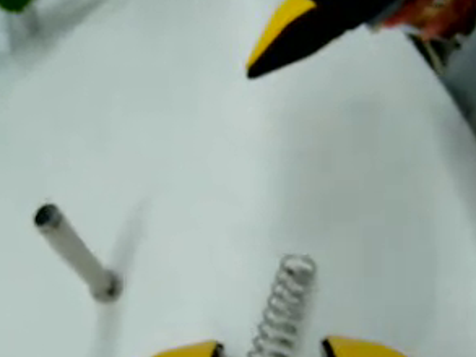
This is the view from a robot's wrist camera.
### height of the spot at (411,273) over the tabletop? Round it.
approx. 0 in

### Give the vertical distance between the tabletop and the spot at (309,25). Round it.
approx. 3 in

